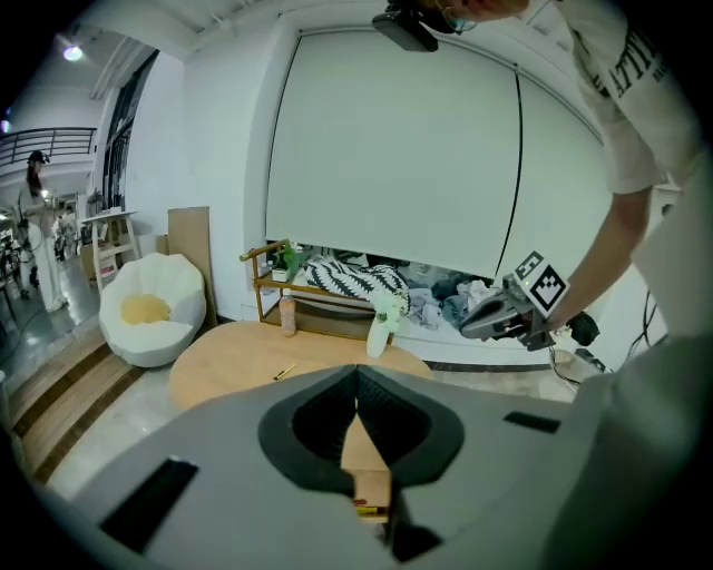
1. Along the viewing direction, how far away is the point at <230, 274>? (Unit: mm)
Approximately 1082 mm.
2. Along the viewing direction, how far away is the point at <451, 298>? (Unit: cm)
Approximately 123.0 cm.
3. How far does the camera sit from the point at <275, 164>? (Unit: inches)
38.7 in or so.
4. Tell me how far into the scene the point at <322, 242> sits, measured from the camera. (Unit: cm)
Around 114.8 cm.
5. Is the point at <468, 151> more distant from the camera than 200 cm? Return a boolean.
False
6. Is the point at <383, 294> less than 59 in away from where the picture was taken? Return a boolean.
True
